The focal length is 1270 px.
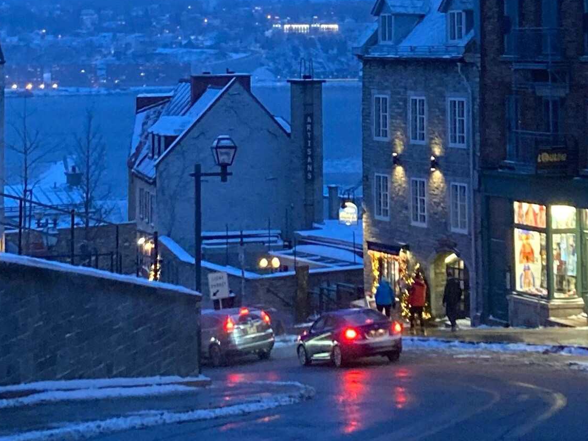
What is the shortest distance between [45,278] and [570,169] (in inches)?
897

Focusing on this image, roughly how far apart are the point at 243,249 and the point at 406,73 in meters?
15.4

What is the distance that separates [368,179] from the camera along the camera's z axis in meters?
47.6

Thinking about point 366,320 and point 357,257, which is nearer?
point 366,320

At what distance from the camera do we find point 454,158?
42.4m

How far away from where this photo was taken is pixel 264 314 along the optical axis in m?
34.7

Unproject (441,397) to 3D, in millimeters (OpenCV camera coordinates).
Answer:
(2121, 2555, 18283)

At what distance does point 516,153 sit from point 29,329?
82.6ft

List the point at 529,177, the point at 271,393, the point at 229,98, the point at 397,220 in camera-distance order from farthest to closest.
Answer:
1. the point at 229,98
2. the point at 397,220
3. the point at 529,177
4. the point at 271,393

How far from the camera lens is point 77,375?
18.2 metres

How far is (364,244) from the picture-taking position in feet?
159

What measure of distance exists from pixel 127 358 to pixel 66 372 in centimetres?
219

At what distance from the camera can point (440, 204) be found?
43.3m

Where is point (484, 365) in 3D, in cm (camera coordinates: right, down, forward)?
(378, 288, 2527)

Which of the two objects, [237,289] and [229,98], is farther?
[229,98]

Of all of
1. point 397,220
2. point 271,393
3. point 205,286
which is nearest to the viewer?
point 271,393

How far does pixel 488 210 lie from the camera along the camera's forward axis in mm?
40886

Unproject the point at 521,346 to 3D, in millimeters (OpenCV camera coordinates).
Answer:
(5215, 2883, 29137)

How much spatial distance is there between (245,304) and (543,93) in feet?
48.3

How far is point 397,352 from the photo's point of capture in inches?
1121

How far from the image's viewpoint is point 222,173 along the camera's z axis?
91.9ft

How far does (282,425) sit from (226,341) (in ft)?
59.2

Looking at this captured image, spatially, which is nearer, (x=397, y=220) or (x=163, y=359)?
(x=163, y=359)
